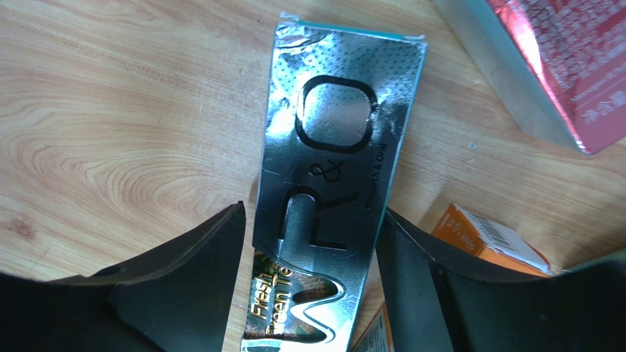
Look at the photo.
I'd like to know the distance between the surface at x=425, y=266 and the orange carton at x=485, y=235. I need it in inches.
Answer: 2.5 in
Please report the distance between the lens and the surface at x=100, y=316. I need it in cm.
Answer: 5.4 cm
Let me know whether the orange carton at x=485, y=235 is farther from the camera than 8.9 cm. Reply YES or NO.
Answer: YES
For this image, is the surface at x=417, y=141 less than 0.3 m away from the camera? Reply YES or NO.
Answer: YES
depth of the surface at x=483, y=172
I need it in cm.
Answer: 14.3 cm
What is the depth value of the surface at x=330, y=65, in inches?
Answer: 3.8 in
